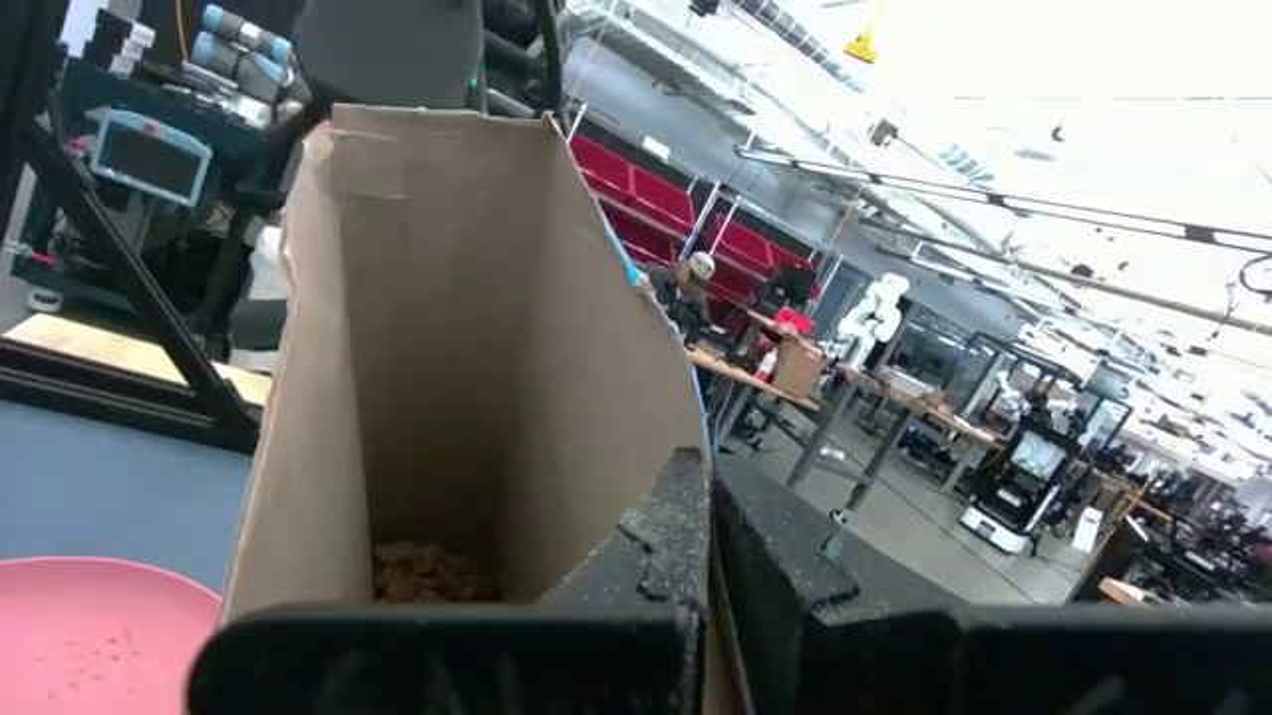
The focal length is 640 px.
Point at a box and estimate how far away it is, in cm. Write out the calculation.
Position in the image: (797, 370)
Endpoints: (786, 391), (807, 343)
Apparent size = sqrt((807 - 786)^2 + (391 - 343)^2) = 52 px
Real size: about 28.9 cm
Distance = focal length * real size / apparent size = 640 * 28.9 / 52 = 355.7 cm
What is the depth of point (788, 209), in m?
5.322
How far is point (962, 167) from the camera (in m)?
4.862
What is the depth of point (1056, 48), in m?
3.534
